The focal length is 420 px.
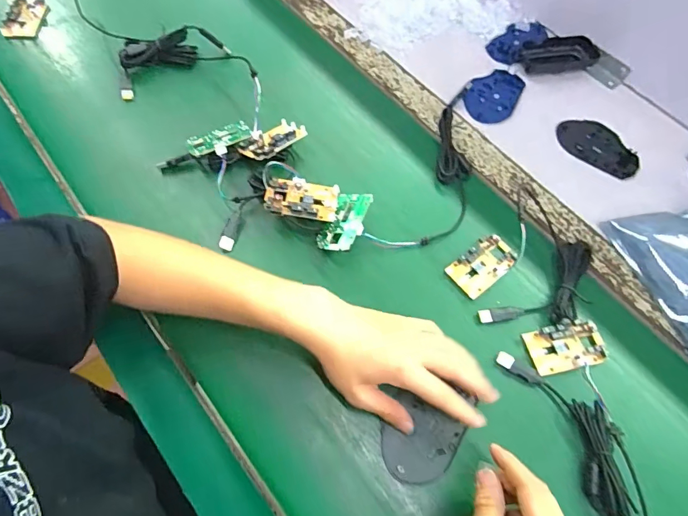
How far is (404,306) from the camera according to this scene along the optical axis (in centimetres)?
46.1

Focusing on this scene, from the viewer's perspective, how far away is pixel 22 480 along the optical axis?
0.240 meters

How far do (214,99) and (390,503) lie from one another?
0.539 metres

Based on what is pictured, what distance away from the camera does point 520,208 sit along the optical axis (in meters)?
0.517

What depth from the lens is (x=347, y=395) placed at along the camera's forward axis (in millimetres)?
369

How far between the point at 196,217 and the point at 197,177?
4.9 cm

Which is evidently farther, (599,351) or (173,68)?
(173,68)

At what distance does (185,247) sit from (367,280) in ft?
0.631

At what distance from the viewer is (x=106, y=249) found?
357 mm

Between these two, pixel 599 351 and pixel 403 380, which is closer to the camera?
pixel 403 380

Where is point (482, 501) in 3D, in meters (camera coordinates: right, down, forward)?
(0.106, 0.187, 0.323)

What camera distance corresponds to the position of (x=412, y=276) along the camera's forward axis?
473 millimetres

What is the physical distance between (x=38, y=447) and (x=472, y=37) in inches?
28.30

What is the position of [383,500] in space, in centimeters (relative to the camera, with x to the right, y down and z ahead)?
(3.6, 21.8, 37.9)

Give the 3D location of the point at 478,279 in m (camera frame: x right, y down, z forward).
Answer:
(0.149, 0.024, 0.466)

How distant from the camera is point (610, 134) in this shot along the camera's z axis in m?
0.578

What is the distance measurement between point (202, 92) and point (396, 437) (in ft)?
1.683

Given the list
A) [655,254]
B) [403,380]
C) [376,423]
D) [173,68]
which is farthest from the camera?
[173,68]

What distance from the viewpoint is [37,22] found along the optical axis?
2.081ft

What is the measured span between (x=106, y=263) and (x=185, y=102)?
32.9 cm

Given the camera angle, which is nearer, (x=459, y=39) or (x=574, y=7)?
(x=459, y=39)

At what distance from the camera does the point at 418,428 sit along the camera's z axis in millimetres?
402

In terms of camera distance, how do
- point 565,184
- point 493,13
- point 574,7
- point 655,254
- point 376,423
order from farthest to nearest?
1. point 574,7
2. point 493,13
3. point 565,184
4. point 655,254
5. point 376,423
